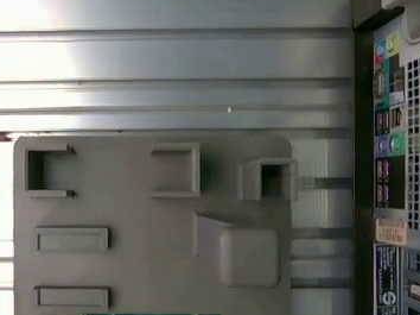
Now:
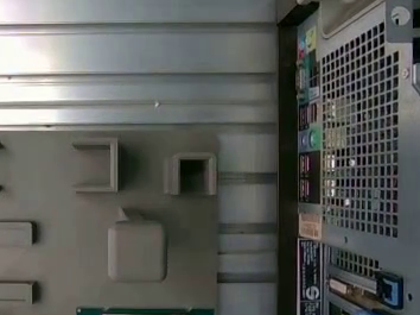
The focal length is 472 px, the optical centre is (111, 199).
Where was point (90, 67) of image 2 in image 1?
[160, 72]
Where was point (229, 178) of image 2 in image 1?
[300, 183]
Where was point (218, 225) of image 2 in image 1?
[291, 230]
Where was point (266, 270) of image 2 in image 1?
[340, 275]
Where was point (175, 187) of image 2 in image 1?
[255, 192]
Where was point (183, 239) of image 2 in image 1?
hidden
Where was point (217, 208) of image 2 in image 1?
[290, 213]
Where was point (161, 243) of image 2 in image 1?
[276, 248]
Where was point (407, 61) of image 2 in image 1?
out of view
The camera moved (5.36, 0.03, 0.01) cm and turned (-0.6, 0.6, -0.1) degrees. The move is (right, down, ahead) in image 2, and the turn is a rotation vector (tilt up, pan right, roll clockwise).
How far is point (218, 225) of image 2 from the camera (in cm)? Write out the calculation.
In image 1: (291, 230)
Lens distortion: small
With the camera's turn undone = (291, 230) rotated by (0.6, -0.6, 0.1) degrees = (285, 225)
Shift in x = 285 − 218 = 67 px
Pixels from centre = 285 − 111 = 174 px
Depth = (focal length × move right − pixels from centre × move ahead) ÷ shift = (472 × 5.36 − 174 × 0.01) ÷ 67 = (2529.92 − 1.74) ÷ 67 = 2528.18 ÷ 67 = 37.7 cm
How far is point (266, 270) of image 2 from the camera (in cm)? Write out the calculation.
In image 1: (340, 275)
Lens distortion: small
With the camera's turn undone = (340, 275) rotated by (0.6, -0.6, 0.1) degrees = (333, 270)
Shift in x = 333 − 266 = 67 px
Pixels from centre = 333 − 111 = 222 px
Depth = (focal length × move right − pixels from centre × move ahead) ÷ shift = (472 × 5.36 − 222 × 0.01) ÷ 67 = (2529.92 − 2.22) ÷ 67 = 2527.7 ÷ 67 = 37.7 cm
